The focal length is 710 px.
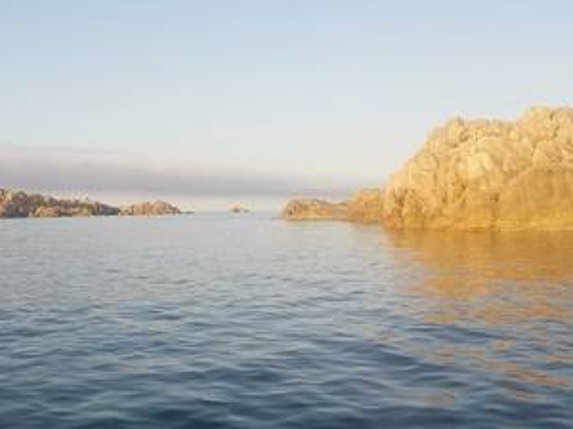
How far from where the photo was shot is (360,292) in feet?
95.2

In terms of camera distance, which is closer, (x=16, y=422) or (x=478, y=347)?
(x=16, y=422)

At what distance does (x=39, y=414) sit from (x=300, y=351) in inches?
288

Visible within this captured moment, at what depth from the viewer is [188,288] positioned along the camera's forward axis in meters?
30.9

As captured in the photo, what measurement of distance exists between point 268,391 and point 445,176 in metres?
70.2

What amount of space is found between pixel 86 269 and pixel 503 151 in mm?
55289

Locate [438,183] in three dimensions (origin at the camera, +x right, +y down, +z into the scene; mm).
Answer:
(16209, -3118, 81620)

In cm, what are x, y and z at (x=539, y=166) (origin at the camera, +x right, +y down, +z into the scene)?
(2548, -463, 7827)

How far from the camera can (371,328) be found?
20681 millimetres

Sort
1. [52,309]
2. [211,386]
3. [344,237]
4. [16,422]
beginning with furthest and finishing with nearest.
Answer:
[344,237]
[52,309]
[211,386]
[16,422]

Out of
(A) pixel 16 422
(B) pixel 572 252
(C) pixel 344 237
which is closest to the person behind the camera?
(A) pixel 16 422

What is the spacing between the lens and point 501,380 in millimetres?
14800

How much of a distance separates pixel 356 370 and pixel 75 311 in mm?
12129

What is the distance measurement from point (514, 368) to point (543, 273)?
67.0 feet

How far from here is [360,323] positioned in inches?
855

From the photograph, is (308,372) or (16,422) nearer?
(16,422)

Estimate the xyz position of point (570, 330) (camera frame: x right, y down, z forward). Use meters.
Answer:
(7.56, 3.22, 20.44)

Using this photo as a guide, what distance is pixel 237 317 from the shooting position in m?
22.9

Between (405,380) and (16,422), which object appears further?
(405,380)

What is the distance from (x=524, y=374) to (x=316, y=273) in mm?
21914

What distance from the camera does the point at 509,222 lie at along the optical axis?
75146mm

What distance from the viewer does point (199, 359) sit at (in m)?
16.4

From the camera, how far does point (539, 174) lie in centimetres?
7681
